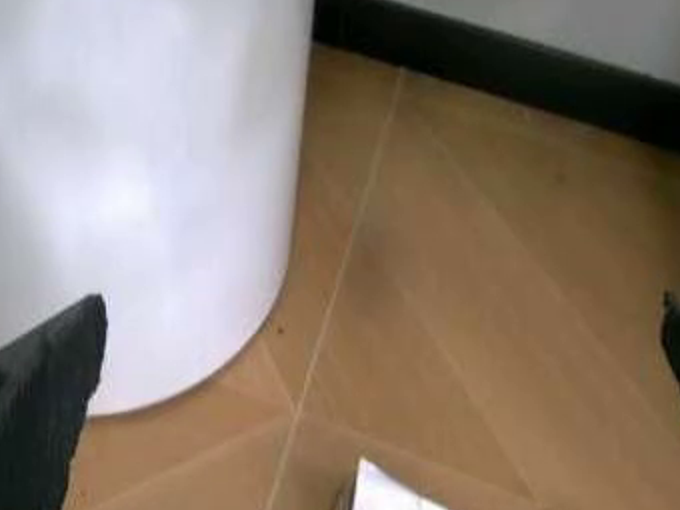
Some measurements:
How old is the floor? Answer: The photo can't show how old the floor is.
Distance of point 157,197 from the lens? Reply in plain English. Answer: Looks like 0.398 meters.
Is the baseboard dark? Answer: Yes, the baseboard is dark.
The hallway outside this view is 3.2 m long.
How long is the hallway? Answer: 3.2 m
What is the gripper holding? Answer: Nothing
